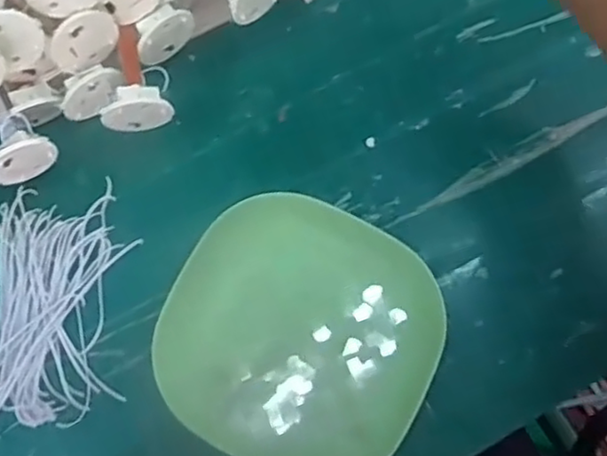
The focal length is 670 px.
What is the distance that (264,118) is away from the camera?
41.9 cm

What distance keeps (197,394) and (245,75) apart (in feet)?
0.654

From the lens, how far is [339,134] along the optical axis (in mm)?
423

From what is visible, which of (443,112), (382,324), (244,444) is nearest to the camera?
(244,444)

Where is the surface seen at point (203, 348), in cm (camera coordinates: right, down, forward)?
(-5.5, 6.6, 36.4)

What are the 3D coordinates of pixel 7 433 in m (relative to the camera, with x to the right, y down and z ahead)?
(-0.162, 0.112, 0.352)

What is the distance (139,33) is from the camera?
0.377 meters

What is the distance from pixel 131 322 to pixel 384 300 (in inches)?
5.81

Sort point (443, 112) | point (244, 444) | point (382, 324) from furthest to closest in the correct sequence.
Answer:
point (443, 112) → point (382, 324) → point (244, 444)

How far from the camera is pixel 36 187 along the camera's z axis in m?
0.389

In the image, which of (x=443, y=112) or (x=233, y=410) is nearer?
(x=233, y=410)

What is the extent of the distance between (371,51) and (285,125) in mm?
76

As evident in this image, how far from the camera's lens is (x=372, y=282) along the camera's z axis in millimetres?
398

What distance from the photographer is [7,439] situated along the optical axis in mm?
358

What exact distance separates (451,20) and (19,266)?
0.310 m

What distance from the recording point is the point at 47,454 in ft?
1.172

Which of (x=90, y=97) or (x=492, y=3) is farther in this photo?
(x=492, y=3)

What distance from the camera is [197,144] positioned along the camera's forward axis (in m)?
0.409

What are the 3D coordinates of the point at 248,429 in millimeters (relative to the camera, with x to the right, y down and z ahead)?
(-30, 109, 360)

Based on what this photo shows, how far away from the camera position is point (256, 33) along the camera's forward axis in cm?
43.3

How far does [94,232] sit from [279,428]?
155 millimetres

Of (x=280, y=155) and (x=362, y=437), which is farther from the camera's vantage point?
(x=280, y=155)

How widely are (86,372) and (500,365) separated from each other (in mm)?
238
